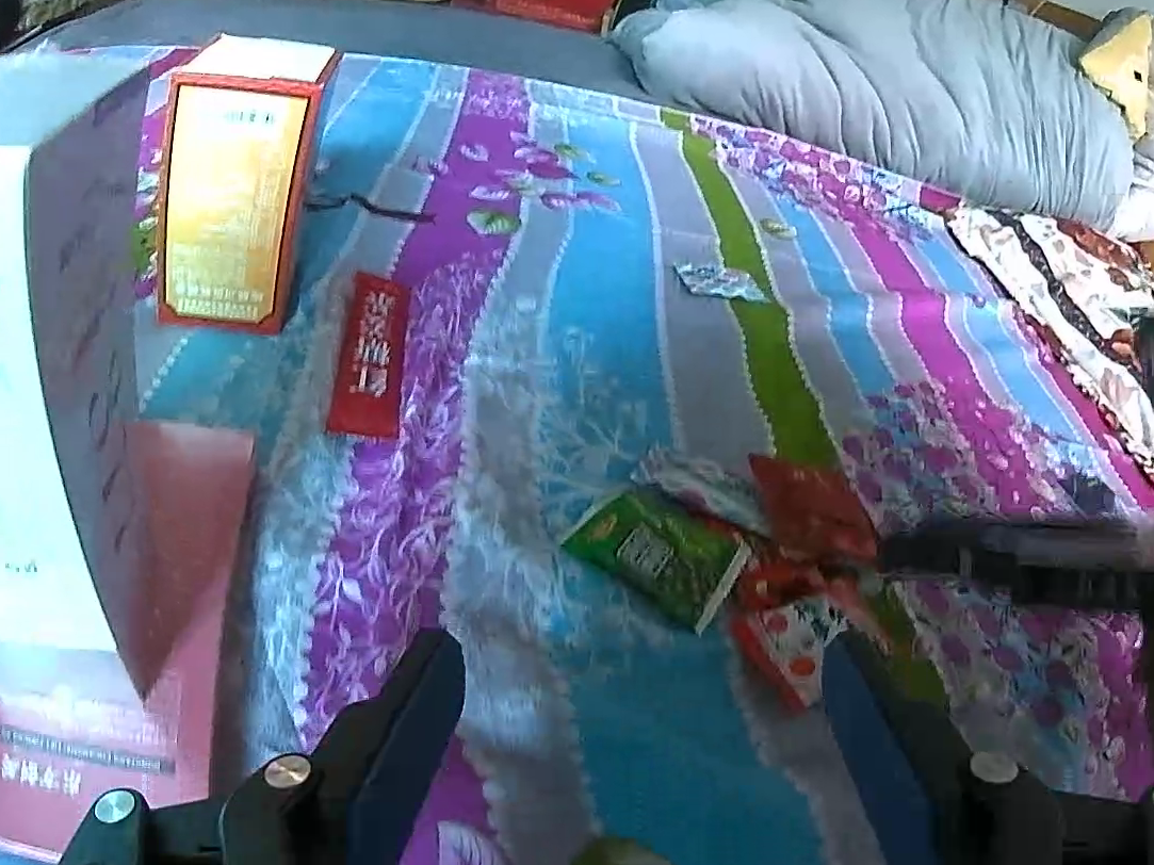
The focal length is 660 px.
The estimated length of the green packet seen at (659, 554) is 0.07 m.
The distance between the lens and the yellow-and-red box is 0.24 m.
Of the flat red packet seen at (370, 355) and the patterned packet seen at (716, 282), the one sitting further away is the patterned packet.
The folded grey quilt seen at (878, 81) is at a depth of 0.83 m.
